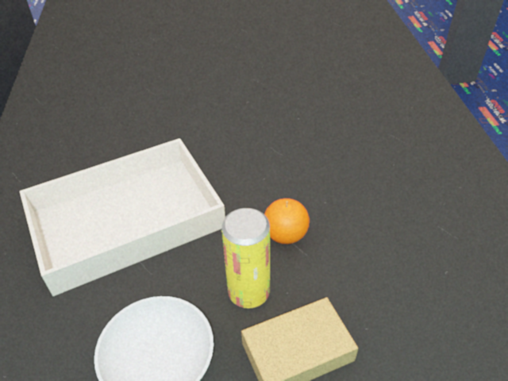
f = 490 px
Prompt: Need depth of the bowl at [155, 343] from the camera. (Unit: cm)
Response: about 58.1 cm

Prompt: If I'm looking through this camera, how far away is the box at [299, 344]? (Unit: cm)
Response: about 54.7 cm

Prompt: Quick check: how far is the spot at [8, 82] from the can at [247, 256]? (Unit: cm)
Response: about 121.0 cm

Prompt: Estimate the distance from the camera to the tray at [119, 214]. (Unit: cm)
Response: about 72.9 cm

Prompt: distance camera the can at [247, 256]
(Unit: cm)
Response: about 53.7 cm

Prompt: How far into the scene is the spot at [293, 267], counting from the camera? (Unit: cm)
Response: about 66.0 cm

